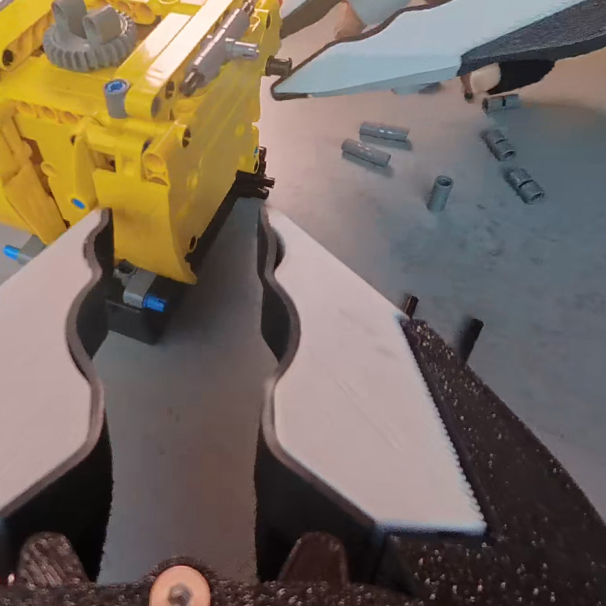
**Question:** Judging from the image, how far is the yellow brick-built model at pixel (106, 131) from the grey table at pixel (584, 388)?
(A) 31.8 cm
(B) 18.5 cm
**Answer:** B

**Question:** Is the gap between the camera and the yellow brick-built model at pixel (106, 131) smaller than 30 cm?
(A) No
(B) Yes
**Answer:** B

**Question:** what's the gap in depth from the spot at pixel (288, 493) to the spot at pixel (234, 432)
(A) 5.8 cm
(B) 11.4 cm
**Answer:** B

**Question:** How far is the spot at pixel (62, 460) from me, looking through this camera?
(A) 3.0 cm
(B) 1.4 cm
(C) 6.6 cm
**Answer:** C

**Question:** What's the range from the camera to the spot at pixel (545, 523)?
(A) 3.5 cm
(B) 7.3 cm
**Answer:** B

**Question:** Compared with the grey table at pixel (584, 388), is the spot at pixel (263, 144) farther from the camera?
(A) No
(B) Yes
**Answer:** B

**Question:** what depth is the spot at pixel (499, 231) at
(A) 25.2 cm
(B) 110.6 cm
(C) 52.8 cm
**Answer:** A

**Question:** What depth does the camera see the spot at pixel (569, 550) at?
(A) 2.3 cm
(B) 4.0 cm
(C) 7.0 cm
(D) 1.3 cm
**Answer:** C

